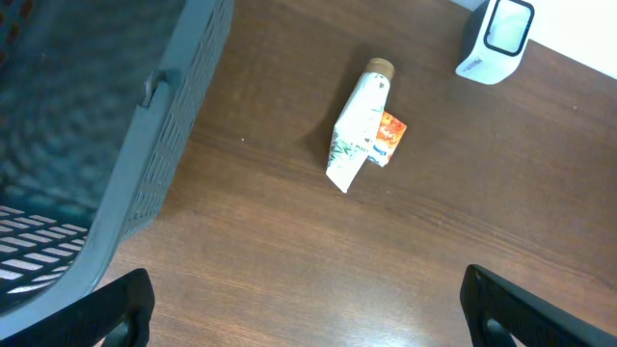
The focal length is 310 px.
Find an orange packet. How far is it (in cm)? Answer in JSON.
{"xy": [392, 128], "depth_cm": 50.1}
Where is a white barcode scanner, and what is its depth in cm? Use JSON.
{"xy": [497, 25], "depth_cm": 51.3}
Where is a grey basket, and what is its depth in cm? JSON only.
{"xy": [94, 131], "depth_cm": 43.1}
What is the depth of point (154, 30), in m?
0.465
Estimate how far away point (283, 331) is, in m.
0.456
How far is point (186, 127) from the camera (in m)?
0.392
